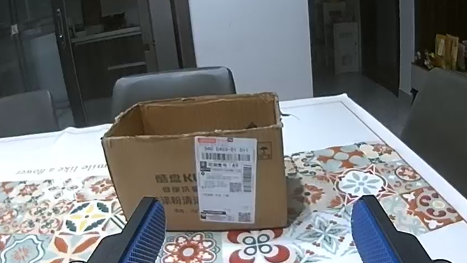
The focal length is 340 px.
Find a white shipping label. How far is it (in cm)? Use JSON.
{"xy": [226, 160], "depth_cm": 40.4}
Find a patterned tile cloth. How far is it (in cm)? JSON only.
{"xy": [42, 225], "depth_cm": 46.4}
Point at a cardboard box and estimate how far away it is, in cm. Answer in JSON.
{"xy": [149, 148], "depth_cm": 40.2}
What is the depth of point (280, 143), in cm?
39.6
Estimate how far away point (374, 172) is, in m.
0.551
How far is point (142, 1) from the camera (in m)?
1.783
